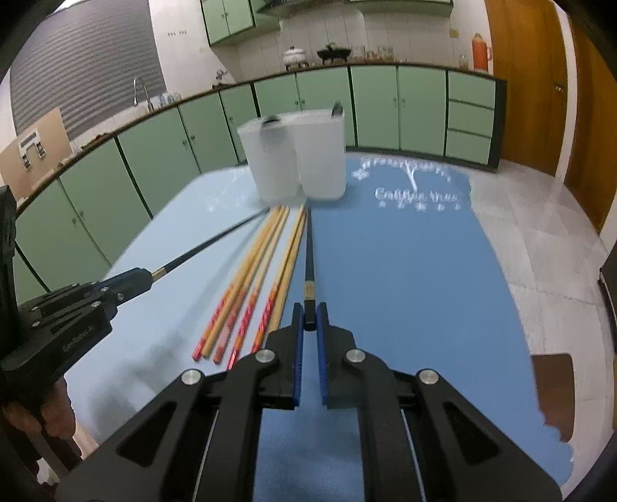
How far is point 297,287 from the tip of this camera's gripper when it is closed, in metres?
0.104

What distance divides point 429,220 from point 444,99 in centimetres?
161.8

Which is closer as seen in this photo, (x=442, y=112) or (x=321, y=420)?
(x=321, y=420)

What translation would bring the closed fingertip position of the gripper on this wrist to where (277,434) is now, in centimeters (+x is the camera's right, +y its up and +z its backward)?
(-2.4, -9.3, -0.2)

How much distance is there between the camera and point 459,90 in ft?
3.614

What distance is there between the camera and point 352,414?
0.449ft

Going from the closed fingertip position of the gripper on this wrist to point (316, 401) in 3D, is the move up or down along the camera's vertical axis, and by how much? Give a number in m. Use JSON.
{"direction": "down", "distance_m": 0.072}

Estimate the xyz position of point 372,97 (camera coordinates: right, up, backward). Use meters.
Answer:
(0.476, 1.174, -1.471)

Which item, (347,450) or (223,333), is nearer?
(347,450)

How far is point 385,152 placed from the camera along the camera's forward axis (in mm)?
1751

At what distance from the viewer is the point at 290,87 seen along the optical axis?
1.673 metres

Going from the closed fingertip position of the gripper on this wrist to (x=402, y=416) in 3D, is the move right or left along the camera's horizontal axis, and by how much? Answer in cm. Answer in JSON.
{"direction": "right", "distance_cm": 2.2}

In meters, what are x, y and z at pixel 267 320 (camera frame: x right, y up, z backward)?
(-0.038, -0.061, -0.205)

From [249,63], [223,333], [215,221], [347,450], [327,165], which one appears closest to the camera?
[347,450]

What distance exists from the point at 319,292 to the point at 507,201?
62.61 inches

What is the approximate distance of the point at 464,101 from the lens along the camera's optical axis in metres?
1.142

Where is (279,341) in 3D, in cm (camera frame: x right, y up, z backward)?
(-1.2, -3.4, -8.6)

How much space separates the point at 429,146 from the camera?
152.8cm

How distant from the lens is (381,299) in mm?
207

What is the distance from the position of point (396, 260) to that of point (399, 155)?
5.857 feet

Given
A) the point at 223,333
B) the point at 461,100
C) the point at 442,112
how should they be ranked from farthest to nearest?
1. the point at 442,112
2. the point at 461,100
3. the point at 223,333

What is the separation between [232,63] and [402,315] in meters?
3.066

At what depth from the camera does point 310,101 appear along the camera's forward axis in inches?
67.09

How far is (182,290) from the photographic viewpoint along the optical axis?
25.2cm

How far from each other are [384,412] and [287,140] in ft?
1.045

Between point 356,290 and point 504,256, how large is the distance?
3.442ft

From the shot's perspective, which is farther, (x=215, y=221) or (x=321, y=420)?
(x=215, y=221)
